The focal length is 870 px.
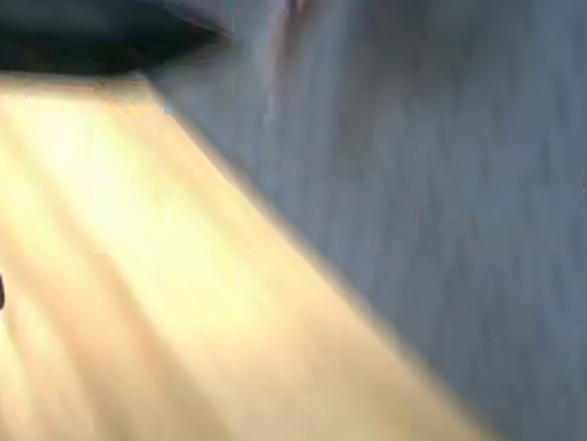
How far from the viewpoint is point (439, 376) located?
42.7 centimetres

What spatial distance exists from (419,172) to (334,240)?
101 mm

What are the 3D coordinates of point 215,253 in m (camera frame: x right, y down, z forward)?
(-0.045, 0.019, 0.497)

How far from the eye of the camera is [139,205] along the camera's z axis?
529mm

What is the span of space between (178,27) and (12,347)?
0.881 ft

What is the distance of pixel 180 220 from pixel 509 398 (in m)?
0.224

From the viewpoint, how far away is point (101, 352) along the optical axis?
0.437 metres

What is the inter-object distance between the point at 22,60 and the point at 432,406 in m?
0.278

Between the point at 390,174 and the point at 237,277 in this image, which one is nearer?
the point at 390,174

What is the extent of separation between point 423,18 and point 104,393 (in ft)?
0.755

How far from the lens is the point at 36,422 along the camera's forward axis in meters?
0.402

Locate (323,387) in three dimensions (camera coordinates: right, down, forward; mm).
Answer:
(14, 82, 428)

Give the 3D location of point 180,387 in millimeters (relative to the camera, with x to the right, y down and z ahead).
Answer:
(-56, 82, 423)

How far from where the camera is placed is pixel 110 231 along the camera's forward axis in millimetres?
509

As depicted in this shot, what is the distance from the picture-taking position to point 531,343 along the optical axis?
1.177 feet

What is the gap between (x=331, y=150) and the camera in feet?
1.436

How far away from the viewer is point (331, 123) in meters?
0.429

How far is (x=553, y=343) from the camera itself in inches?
13.64

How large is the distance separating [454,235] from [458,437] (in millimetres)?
101
